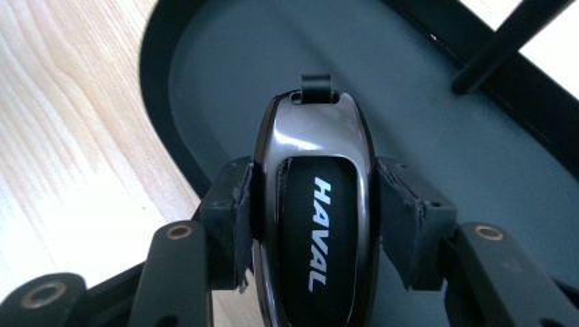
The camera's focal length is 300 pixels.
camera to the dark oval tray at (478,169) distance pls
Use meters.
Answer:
0.151 meters
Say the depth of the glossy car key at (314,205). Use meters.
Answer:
0.087 meters
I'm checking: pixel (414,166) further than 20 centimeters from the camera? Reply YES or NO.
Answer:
NO
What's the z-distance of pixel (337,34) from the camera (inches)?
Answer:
6.9 inches
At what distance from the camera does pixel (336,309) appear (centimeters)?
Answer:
8.6 centimeters
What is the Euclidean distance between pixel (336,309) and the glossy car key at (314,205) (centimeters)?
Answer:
3.1 centimeters
